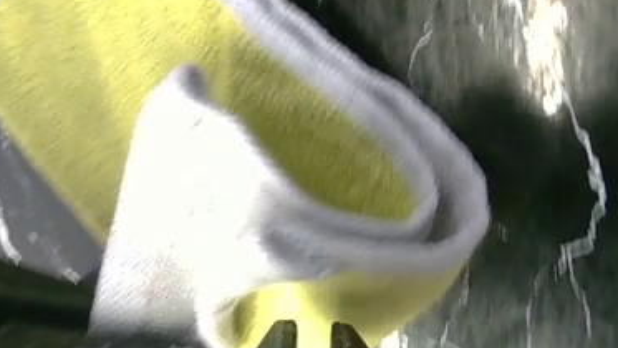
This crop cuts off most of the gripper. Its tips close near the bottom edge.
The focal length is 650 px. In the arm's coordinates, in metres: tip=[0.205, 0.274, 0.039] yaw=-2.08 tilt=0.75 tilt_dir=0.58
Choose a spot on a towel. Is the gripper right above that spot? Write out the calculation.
Towel: pixel (259, 179)
Spot straight below the gripper: (334, 319)
Gap right in the image: about -0.014 m
Gap up in the image: about 0.035 m
Image right, in the arm's axes = (cos(yaw), sin(yaw)) = (cos(-2.08), sin(-2.08)) = (-0.487, -0.873)
Image up, in the arm's axes = (-sin(yaw), cos(yaw)) = (0.873, -0.487)
Move = gap right * image right + gap up * image up = -0.014 * (-0.487, -0.873) + 0.035 * (0.873, -0.487) = (0.037, -0.005) m
Target = tip + move = (0.205, 0.274) + (0.037, -0.005) = (0.242, 0.269) m
Distance to move = sqrt(0.037^2 + (-0.005)^2) = 0.037 m
Lined up (within 0.02 m)? 0.037 >= 0.02, so no
